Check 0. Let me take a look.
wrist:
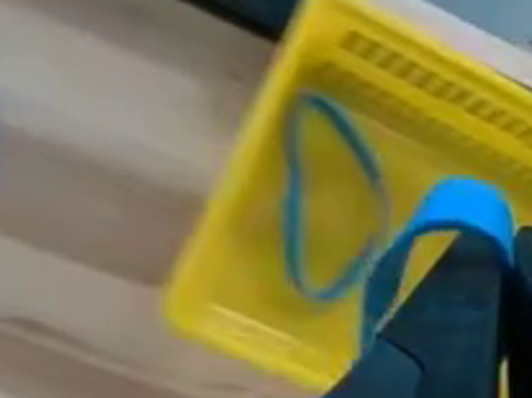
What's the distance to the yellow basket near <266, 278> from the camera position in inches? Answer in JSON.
{"answer_in": 11.7}
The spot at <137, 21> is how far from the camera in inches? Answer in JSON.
{"answer_in": 11.9}
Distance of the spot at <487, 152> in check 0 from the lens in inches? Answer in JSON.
{"answer_in": 12.1}
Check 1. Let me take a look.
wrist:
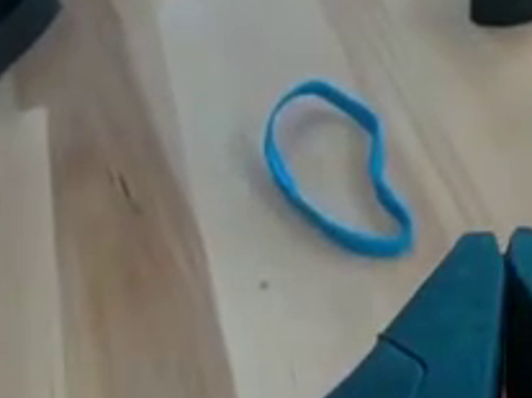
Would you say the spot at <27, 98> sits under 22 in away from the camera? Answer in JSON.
{"answer": true}
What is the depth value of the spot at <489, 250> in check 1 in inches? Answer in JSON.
{"answer_in": 3.7}
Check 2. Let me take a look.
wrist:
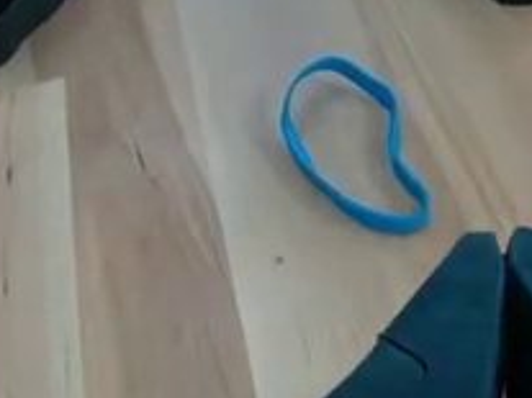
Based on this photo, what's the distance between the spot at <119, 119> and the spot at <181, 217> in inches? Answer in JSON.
{"answer_in": 2.0}
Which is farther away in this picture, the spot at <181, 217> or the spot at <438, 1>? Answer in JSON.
{"answer": "spot at <438, 1>"}
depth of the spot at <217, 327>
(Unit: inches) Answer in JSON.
{"answer_in": 9.6}
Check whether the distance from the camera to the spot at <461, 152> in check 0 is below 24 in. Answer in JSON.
{"answer": true}
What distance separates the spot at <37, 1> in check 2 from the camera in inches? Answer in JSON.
{"answer_in": 13.0}
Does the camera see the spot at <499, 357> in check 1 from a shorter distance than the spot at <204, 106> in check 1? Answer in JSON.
{"answer": true}
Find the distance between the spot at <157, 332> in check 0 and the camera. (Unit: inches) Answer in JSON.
{"answer_in": 11.4}
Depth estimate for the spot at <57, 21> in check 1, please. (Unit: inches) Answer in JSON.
{"answer_in": 13.7}
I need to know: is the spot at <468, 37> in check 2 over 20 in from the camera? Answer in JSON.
{"answer": false}
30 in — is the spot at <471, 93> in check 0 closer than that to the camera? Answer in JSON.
{"answer": true}
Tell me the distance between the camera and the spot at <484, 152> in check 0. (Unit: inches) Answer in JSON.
{"answer_in": 12.1}
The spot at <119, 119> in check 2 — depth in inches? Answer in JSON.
{"answer_in": 11.8}
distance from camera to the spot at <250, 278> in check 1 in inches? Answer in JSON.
{"answer_in": 10.2}
